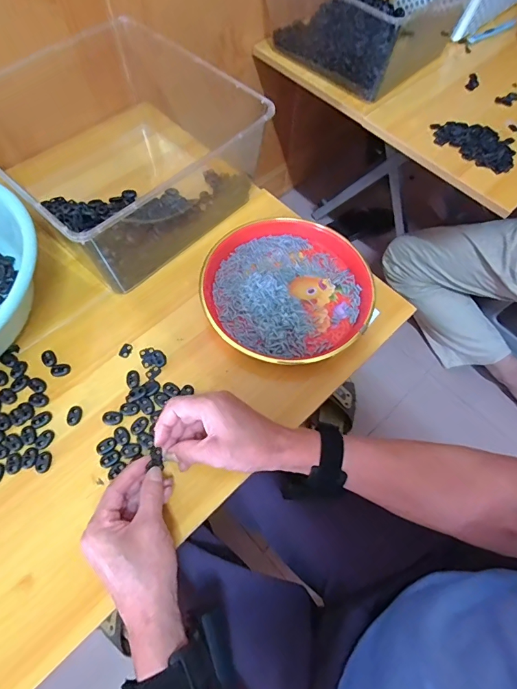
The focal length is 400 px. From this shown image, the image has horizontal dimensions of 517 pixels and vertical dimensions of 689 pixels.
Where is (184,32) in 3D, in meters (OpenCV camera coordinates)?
(-0.121, -0.513, 0.660)

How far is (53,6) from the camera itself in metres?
0.501

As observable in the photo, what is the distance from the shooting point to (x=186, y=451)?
0.395 m

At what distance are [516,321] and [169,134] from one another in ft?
3.574

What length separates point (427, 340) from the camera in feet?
3.341

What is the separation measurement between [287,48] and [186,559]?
859 millimetres

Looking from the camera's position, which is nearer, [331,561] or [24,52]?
[331,561]

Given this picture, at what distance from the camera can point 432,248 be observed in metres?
0.847

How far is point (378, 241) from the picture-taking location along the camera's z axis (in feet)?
4.023

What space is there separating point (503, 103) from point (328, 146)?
0.601 meters

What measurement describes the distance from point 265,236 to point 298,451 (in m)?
0.311

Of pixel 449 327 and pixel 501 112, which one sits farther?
pixel 449 327

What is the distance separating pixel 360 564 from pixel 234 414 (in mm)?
225

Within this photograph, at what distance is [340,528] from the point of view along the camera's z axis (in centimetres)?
43.4

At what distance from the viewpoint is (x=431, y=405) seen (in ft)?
3.040

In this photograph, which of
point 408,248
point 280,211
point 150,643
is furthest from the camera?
point 408,248

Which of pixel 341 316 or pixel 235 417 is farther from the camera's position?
pixel 341 316

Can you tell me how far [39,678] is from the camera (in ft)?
1.178

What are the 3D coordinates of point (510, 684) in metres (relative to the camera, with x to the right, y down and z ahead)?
(0.149, 0.201, 0.238)

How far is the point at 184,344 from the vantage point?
49.6 cm

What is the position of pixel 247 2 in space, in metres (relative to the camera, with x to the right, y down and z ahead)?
(-0.019, -0.574, 0.673)

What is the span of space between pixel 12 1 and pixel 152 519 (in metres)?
0.609

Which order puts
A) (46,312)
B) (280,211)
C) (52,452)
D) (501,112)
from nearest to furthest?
(52,452), (46,312), (280,211), (501,112)
